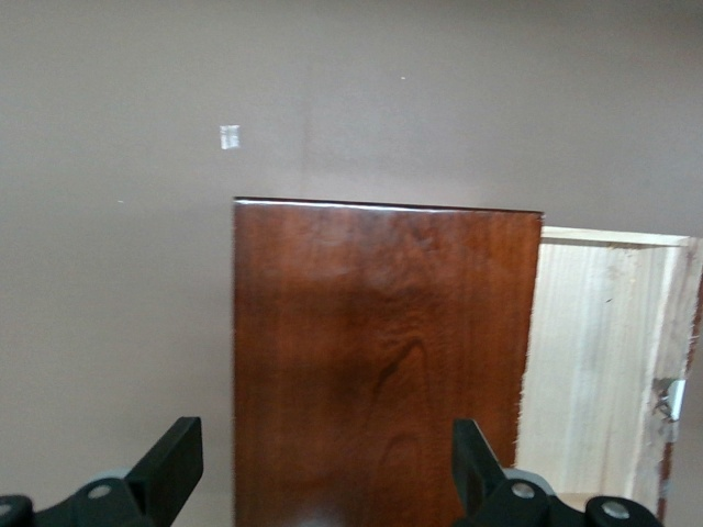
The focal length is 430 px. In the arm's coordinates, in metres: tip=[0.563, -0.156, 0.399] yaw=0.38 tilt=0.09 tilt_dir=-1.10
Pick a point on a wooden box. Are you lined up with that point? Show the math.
Wooden box: at (378, 352)
Where the gripper would land: (340, 302)
Offset right in the image ~ 0.030 m
Offset up in the image ~ -0.045 m
Image right, in the arm's axes = (cos(yaw), sin(yaw)) = (cos(0.38), sin(0.38)) = (0.929, 0.371)
Image up, in the arm's axes = (-sin(yaw), cos(yaw)) = (-0.371, 0.929)
Move = offset right * image right + offset up * image up = 0.030 * (0.929, 0.371) + (-0.045) * (-0.371, 0.929) = (0.045, -0.031) m
New position = tip + move = (0.563, -0.156) + (0.045, -0.031) = (0.608, -0.187) m
Length of the move = sqrt(0.045**2 + (-0.031)**2) = 0.055 m
Lined up (within 0.02 m)? 0.055 >= 0.02, so no
